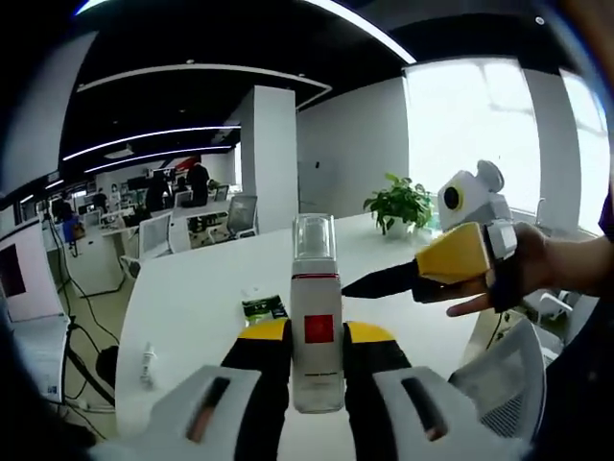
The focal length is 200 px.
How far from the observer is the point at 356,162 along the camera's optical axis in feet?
9.704

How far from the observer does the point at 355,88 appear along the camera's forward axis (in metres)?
2.608

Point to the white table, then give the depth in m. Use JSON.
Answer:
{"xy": [192, 307], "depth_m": 0.515}

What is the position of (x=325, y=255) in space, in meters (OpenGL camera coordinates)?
(0.009, -0.015, -0.116)

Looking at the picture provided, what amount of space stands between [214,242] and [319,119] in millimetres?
2835

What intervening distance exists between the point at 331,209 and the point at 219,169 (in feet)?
11.444

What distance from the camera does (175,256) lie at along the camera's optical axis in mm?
896

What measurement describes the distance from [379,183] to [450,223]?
2758mm

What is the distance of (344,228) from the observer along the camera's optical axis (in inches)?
51.85

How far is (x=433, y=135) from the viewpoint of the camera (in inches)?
76.80

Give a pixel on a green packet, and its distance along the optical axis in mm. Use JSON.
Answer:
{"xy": [261, 307], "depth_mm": 533}

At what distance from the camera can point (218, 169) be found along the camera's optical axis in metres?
4.969

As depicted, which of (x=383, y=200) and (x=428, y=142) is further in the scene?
(x=428, y=142)

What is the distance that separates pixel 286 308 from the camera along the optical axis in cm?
53.1

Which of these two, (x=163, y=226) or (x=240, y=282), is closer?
(x=240, y=282)

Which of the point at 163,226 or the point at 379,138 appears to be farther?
the point at 379,138

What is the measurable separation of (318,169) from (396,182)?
2.701m

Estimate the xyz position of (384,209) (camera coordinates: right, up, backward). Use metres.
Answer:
(0.405, 0.114, -1.064)

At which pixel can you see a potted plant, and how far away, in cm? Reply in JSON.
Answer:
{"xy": [398, 202], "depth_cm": 99.7}

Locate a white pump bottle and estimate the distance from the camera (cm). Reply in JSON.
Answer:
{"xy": [317, 322], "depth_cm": 10.0}

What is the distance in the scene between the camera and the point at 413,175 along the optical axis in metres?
2.313
